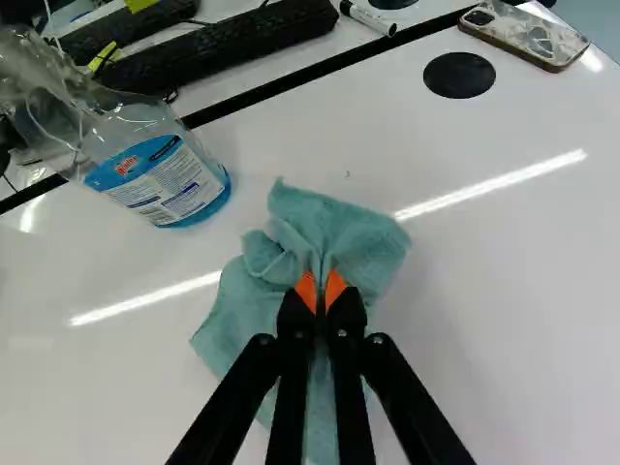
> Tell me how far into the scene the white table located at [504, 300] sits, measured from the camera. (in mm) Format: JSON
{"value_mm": 211}
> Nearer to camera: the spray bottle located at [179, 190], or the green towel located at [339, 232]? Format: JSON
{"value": "green towel"}
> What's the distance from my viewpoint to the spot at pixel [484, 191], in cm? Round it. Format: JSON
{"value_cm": 25}
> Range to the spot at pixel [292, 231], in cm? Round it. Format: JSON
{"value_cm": 17}
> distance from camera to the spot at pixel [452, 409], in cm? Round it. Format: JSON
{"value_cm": 19}
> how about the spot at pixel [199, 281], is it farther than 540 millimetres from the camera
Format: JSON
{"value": false}
